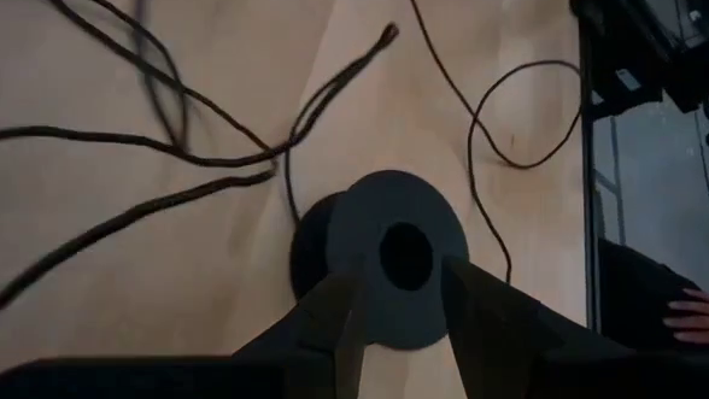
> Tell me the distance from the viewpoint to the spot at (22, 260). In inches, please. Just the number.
4.5
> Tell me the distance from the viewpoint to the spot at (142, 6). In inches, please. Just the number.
5.9
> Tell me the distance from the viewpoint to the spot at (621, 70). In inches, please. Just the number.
19.4
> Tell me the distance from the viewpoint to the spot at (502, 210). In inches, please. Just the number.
9.7
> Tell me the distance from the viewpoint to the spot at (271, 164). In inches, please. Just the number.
6.5
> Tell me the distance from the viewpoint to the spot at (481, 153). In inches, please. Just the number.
9.8
